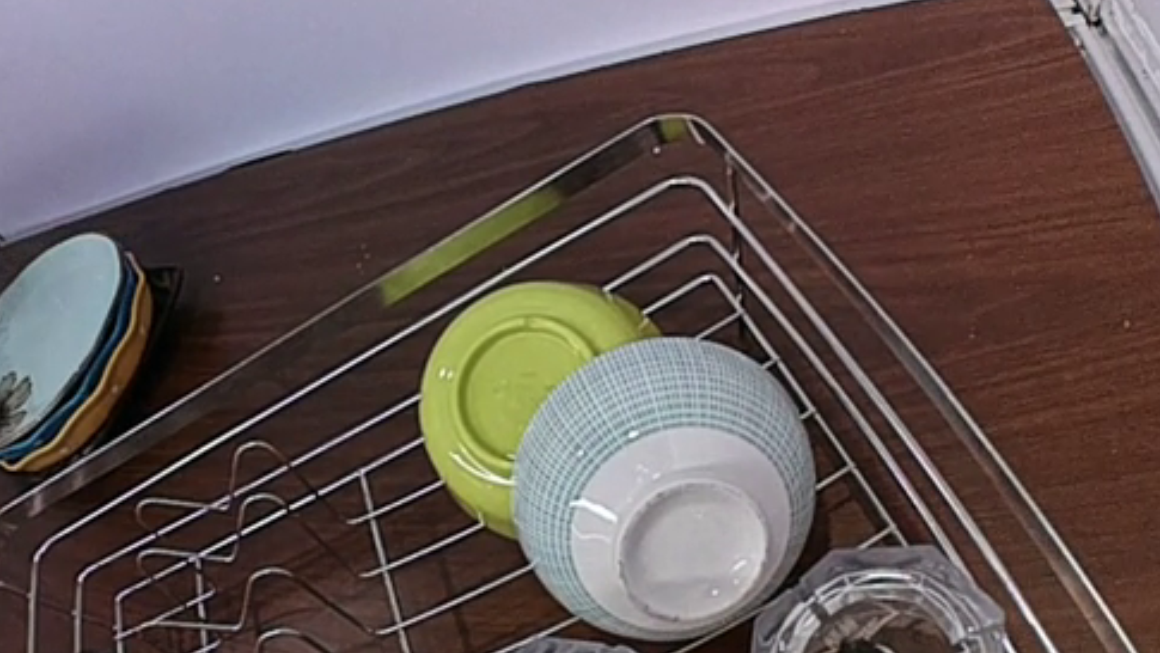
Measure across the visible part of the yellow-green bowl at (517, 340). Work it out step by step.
Real size ≈ 9.3 cm
Edge pixels: (445, 482), (584, 285)
Apparent size = √((584 - 445)² + (482 - 285)²) = 241 px
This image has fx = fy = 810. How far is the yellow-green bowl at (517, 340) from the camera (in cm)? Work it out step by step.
Distance from the camera = focal length × real size / apparent size = 810 × 9.3 / 241 = 31.3 cm
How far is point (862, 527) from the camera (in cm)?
28.4
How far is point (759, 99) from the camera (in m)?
0.46
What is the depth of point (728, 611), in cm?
22.6
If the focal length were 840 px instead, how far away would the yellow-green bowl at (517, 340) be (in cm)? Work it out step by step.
Distance from the camera = focal length × real size / apparent size = 840 × 9.3 / 241 = 32.4 cm
